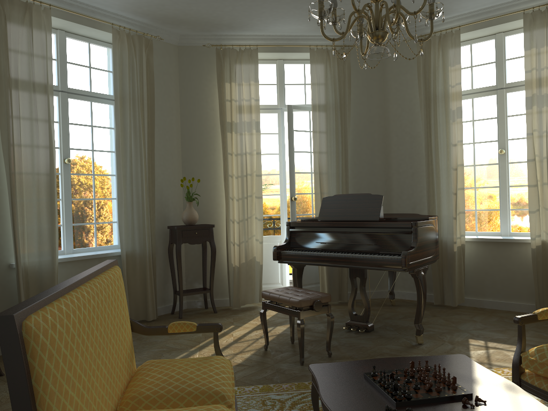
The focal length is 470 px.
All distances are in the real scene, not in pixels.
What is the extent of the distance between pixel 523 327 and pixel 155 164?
457cm

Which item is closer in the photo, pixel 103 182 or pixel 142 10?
pixel 142 10

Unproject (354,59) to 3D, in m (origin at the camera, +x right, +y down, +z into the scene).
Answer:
(1.10, -2.01, 6.54)

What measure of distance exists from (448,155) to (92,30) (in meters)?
4.46

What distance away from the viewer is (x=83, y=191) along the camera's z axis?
219 inches

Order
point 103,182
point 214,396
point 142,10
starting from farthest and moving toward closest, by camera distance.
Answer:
point 103,182, point 142,10, point 214,396

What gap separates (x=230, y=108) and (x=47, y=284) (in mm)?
3030

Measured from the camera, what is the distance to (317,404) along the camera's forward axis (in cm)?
252

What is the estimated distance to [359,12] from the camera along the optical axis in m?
2.39

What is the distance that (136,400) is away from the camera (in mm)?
2016

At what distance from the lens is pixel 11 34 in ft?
14.9

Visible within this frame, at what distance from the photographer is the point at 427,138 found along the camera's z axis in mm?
5998

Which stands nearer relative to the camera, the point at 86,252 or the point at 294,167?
the point at 86,252

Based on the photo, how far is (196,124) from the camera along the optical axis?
6322mm

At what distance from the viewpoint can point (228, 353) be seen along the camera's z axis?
4.36 metres

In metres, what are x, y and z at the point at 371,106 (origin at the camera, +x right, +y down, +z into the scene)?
(1.35, -1.37, 6.57)

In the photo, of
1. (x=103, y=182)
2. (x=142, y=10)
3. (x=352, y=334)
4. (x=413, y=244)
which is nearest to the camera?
(x=413, y=244)

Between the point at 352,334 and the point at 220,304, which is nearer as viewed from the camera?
the point at 352,334

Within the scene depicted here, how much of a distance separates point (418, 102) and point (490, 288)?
8.32ft

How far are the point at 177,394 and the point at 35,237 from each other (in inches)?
128

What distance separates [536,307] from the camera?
5285 mm

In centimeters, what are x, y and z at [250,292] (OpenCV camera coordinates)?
(-32, 116, 631)

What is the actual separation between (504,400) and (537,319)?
808 mm
